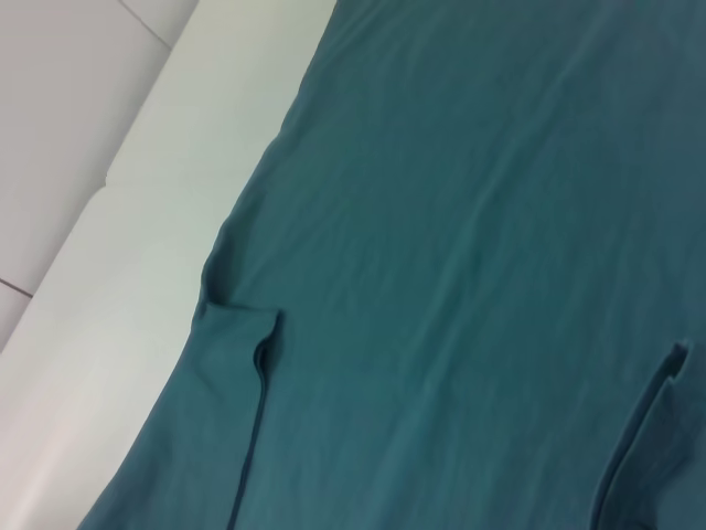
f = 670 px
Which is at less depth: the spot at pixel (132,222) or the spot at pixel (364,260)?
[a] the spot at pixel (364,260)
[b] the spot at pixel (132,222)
[a] the spot at pixel (364,260)

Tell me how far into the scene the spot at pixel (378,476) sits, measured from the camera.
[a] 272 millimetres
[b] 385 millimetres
[b] 385 millimetres

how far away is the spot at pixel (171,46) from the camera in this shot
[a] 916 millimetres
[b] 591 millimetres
[a] 916 millimetres

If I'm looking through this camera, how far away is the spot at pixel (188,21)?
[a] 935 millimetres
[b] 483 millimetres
[a] 935 millimetres

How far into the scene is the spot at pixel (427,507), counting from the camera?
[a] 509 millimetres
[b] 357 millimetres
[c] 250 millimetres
[b] 357 millimetres

